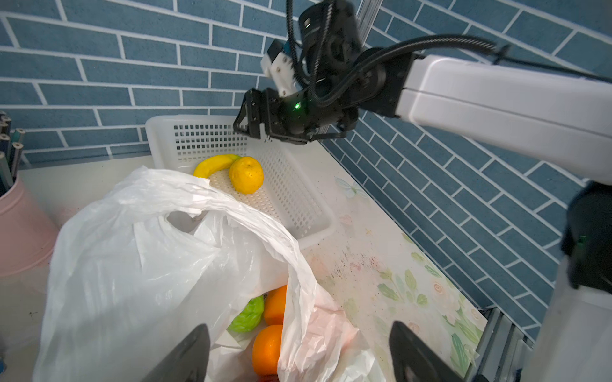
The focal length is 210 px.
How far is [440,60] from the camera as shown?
0.604 ft

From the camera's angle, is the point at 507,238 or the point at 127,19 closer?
the point at 127,19

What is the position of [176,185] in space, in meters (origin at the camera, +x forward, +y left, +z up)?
(0.143, 0.081, 0.014)

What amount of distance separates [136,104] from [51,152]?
0.577ft

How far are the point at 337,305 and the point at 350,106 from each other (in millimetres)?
278

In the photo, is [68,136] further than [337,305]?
Yes

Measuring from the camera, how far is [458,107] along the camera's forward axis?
7.28 inches

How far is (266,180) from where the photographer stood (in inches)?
21.10

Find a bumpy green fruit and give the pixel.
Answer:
(246,317)

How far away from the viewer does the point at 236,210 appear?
0.558 feet

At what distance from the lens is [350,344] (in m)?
0.30

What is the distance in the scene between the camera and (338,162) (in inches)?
32.39

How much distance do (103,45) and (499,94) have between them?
548 mm

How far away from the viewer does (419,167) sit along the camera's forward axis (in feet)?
2.00

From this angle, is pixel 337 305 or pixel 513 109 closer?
pixel 513 109

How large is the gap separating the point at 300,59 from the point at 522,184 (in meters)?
0.53

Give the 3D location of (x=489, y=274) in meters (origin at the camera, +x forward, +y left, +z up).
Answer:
(0.548, -0.492, -0.156)

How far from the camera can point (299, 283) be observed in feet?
0.81
